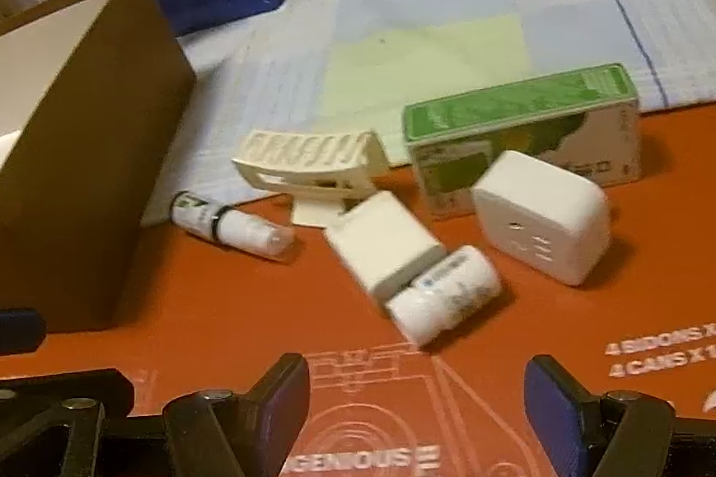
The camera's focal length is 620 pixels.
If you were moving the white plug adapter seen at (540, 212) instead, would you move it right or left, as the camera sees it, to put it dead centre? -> left
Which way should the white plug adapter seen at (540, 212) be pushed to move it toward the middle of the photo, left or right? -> left
